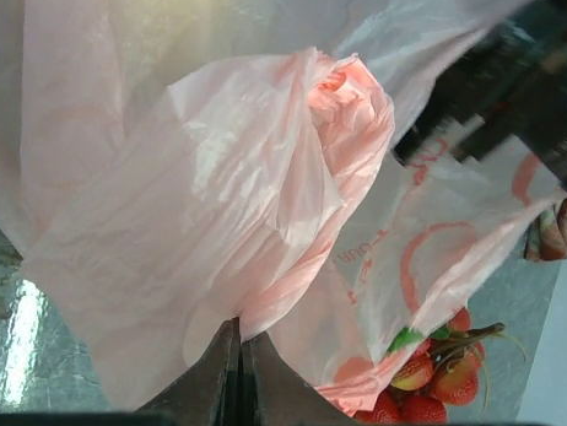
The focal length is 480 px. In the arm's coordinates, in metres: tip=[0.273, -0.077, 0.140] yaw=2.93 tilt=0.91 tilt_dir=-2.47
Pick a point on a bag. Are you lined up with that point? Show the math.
Bag: pixel (172, 176)
Going straight down, the gripper lands at: (209, 317)
Offset right in the image ≈ -0.006 m
Offset up in the image ≈ 0.047 m
Image right, in the arm's axes = (cos(yaw), sin(yaw)) = (cos(2.93), sin(2.93)) = (-0.978, 0.210)
Image up, in the arm's axes = (-sin(yaw), cos(yaw)) = (-0.210, -0.978)
Move = offset right × image right + offset up × image up = -0.006 × (-0.978, 0.210) + 0.047 × (-0.210, -0.978) = (-0.004, -0.047) m
Goal = tip + move = (0.273, -0.077) + (-0.004, -0.047) = (0.269, -0.124) m
Length of the move = √((-0.004)² + (-0.047)²) = 0.047 m
Lined up (within 0.02 m)? 0.047 ≥ 0.02, so no
